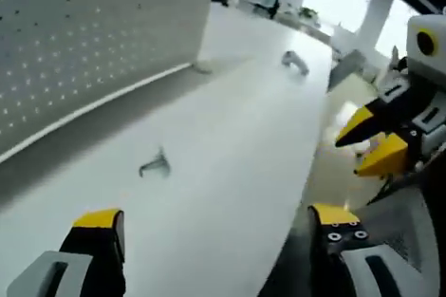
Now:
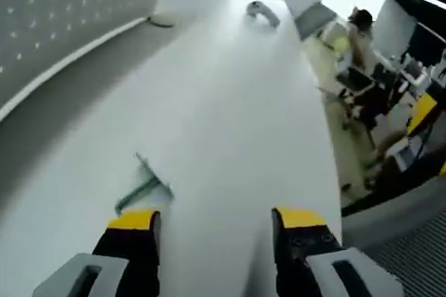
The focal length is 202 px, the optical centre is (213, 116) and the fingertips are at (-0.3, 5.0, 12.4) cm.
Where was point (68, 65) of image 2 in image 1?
[114, 99]
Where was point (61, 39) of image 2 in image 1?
[110, 77]
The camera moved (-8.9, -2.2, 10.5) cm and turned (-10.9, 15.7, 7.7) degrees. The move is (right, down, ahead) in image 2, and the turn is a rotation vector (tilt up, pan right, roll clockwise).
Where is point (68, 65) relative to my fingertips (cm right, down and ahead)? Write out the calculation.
Same point in image 1: (114, 99)
Lens distortion: too large to triangulate
Depth by eye ≈ 20.6 cm
Right of the camera ≈ -18.6 cm
Down from the camera ≈ -6.5 cm
Offset = (right, down, depth) - fingertips = (-18.6, -6.5, 20.6) - (-0.3, 5.0, 12.4) = (-18.3, -11.5, 8.2) cm
Between the fingers? no
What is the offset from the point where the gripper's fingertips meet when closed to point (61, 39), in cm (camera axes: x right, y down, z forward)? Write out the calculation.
Same point in image 1: (110, 77)
Lens distortion: too large to triangulate
Depth by eye ≈ 17.7 cm
Right of the camera ≈ -18.1 cm
Down from the camera ≈ -9.1 cm
Offset = (right, down, depth) - fingertips = (-18.1, -9.1, 17.7) - (-0.3, 5.0, 12.4) = (-17.8, -14.1, 5.3) cm
Between the fingers? no
